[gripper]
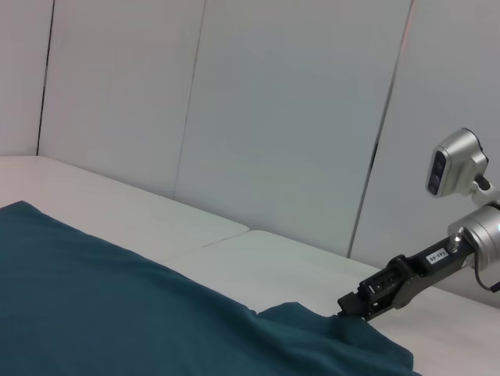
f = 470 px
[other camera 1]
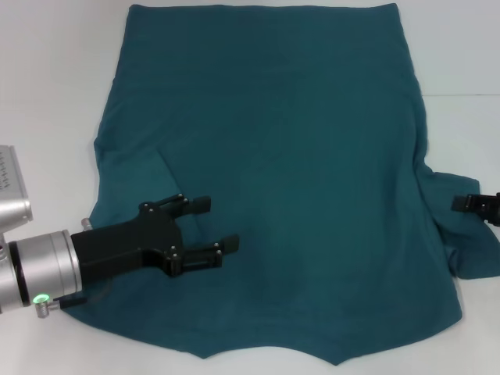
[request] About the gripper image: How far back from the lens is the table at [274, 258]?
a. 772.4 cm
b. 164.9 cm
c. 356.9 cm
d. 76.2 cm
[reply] d. 76.2 cm
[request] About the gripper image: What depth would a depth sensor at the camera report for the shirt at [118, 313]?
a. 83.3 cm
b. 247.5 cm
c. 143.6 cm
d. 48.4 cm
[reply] d. 48.4 cm
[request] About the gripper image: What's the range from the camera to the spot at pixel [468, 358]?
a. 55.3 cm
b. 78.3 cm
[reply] a. 55.3 cm
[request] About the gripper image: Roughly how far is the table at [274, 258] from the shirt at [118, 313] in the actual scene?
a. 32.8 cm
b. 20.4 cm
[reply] a. 32.8 cm
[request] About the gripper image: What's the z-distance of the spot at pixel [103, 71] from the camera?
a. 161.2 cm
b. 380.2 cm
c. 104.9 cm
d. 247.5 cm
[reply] c. 104.9 cm
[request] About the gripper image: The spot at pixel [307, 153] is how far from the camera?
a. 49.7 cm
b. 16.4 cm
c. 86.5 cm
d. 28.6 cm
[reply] c. 86.5 cm
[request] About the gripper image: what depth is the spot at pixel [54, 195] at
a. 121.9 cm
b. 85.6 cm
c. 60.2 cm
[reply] b. 85.6 cm
